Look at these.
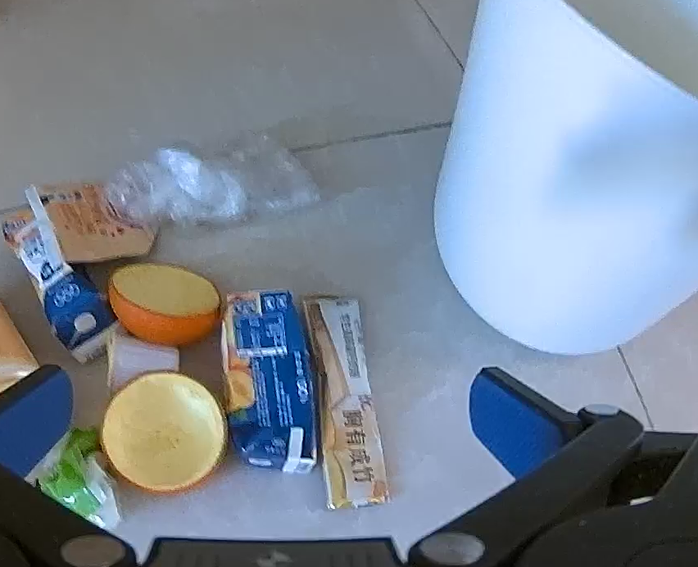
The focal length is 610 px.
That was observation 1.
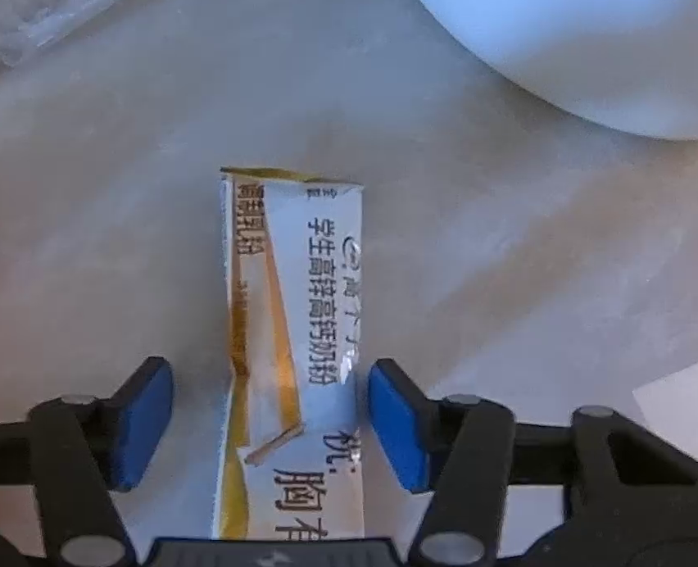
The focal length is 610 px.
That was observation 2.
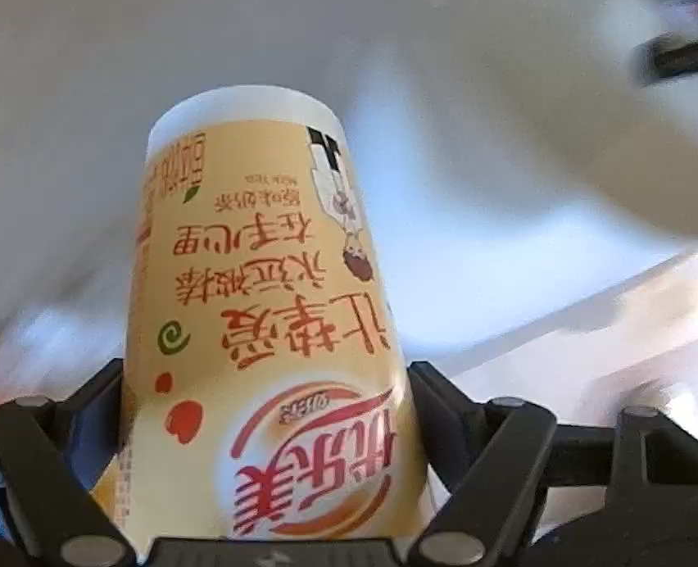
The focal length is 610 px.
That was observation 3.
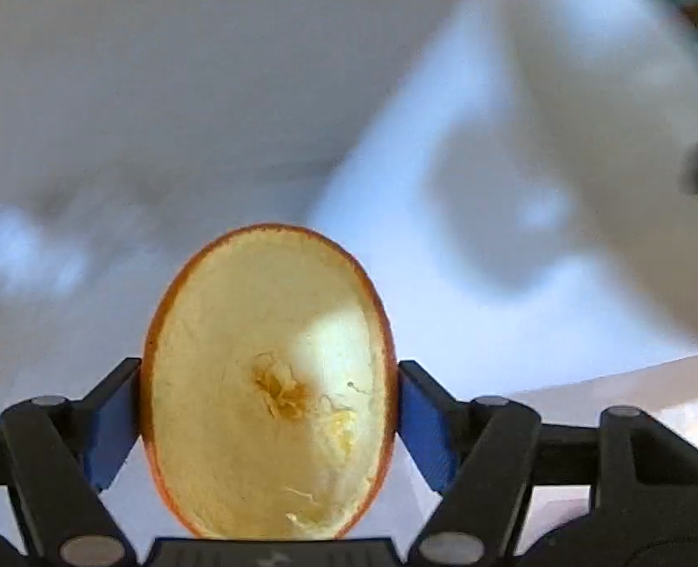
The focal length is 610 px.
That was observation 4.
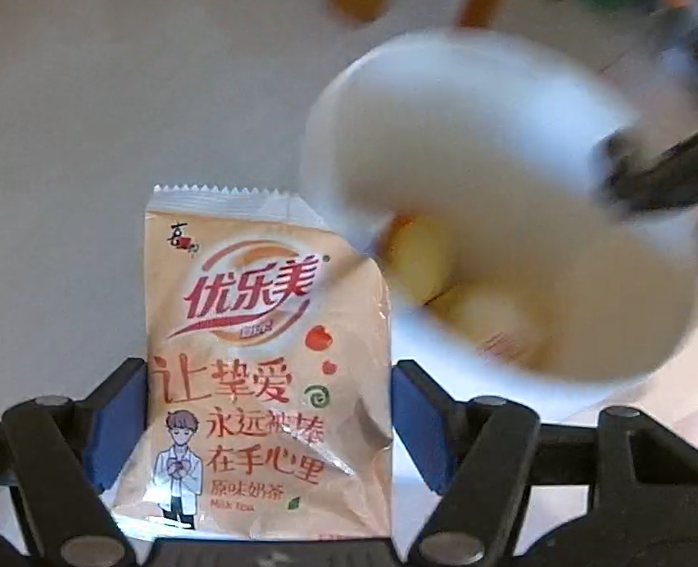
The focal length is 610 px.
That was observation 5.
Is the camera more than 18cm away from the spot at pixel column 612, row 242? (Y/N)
Y
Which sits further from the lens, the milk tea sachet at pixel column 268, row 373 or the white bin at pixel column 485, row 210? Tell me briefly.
Probably the white bin.
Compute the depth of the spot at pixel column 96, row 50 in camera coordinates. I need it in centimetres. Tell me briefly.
It's roughly 68.4cm from the lens.
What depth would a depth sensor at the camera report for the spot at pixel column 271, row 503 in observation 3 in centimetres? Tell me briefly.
I'd say 9.8cm.
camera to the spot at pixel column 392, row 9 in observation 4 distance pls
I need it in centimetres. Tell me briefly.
Maybe 57.7cm.
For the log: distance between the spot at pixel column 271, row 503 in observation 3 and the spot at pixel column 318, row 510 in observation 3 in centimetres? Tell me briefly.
Estimated: 0.8cm.
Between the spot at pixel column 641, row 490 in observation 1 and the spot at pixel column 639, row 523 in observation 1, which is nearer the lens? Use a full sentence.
The spot at pixel column 639, row 523 in observation 1 is nearer.
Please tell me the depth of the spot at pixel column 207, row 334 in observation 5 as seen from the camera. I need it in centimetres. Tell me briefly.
Close to 12.8cm.
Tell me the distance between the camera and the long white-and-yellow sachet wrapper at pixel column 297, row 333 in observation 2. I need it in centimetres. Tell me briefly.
It's about 14.8cm away.
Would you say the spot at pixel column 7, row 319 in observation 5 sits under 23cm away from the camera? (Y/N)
N
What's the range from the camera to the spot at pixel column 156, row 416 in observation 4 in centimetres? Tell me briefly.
About 12.0cm from the camera.
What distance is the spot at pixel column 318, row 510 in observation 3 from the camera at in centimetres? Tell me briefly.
Somewhere near 9.9cm.
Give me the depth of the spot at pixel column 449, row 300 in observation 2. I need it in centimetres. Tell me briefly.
It's roughly 17.8cm from the lens.
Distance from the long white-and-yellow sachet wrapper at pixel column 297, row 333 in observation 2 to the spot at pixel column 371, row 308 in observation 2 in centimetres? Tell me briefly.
My estimate is 3.3cm.
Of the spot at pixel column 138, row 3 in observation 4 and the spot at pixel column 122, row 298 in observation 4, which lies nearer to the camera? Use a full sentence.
That would be the spot at pixel column 122, row 298 in observation 4.
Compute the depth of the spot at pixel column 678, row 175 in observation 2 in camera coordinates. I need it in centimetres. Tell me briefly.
Approximately 20.4cm.
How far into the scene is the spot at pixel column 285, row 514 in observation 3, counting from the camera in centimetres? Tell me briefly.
Looks like 9.7cm.
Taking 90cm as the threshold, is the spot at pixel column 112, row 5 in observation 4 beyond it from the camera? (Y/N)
N
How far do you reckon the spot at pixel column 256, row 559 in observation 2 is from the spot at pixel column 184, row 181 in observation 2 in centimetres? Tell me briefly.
Around 14.0cm, point to point.
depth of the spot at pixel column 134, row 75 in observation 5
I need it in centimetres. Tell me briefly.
Somewhere near 67.2cm.
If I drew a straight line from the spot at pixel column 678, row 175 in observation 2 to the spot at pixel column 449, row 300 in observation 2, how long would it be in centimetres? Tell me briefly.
Around 10.8cm, point to point.
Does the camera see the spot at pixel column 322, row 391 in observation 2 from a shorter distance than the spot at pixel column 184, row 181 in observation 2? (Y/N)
Y
